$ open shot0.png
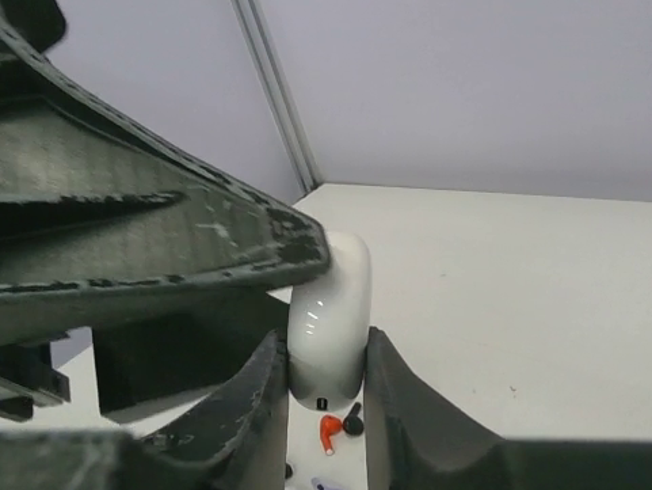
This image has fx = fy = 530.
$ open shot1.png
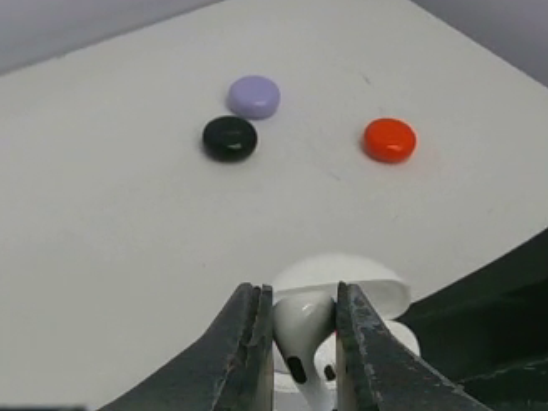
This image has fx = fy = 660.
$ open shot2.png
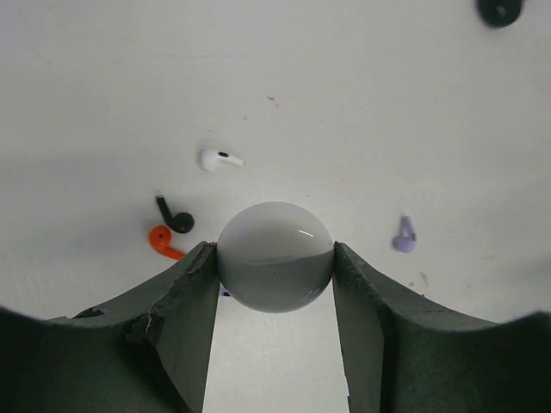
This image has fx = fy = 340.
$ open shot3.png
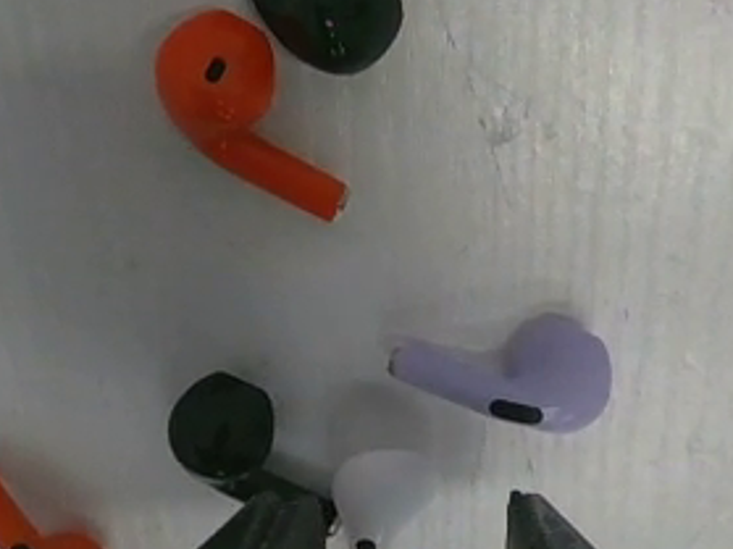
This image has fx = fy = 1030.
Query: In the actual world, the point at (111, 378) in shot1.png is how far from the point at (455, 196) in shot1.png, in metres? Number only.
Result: 0.328
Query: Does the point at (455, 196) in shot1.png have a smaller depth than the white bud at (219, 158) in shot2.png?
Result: nope
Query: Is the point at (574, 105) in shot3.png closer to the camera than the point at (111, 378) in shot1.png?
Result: yep
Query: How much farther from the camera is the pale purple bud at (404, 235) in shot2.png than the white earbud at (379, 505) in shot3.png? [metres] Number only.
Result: 0.143
